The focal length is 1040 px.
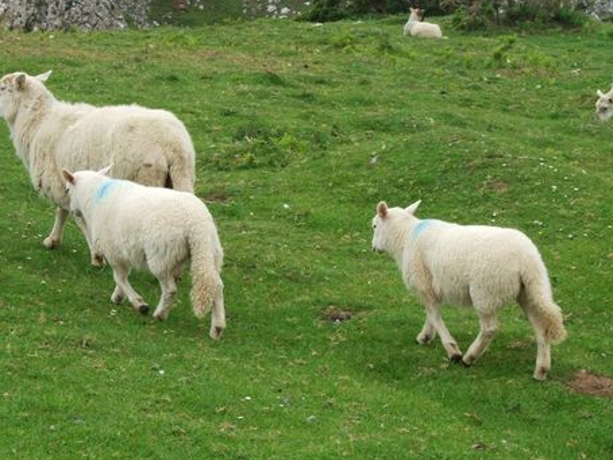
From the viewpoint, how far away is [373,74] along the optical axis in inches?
1220

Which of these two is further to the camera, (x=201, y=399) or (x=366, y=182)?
(x=366, y=182)

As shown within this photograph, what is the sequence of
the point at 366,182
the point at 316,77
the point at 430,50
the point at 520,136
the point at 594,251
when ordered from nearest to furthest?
the point at 594,251
the point at 366,182
the point at 520,136
the point at 316,77
the point at 430,50

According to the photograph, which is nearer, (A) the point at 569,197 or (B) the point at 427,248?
(B) the point at 427,248

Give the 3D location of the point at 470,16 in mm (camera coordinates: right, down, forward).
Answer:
(6589, -8569, 41949)

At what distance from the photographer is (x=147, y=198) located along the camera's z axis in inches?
484

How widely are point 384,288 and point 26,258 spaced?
5192 millimetres

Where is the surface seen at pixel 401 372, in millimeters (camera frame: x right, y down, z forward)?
(1105, 1661, 12065)

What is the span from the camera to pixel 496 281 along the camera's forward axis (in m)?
11.4

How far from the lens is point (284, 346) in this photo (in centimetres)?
1260

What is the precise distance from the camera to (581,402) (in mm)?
11136

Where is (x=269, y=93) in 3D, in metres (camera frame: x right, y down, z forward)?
(-0.99, -3.63, 27.69)

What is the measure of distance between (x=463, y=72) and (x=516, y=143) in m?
9.67

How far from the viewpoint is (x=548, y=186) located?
1912 centimetres

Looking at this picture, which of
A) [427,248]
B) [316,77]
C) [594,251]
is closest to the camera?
[427,248]

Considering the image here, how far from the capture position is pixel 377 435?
981cm

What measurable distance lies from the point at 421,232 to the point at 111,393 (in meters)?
4.83

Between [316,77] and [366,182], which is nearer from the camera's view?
[366,182]

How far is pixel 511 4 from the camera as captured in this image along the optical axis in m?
41.5

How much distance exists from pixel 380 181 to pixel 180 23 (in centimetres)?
4973

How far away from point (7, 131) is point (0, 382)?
14.6 metres

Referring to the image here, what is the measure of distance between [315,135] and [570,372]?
500 inches

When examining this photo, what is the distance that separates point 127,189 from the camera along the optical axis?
1298cm
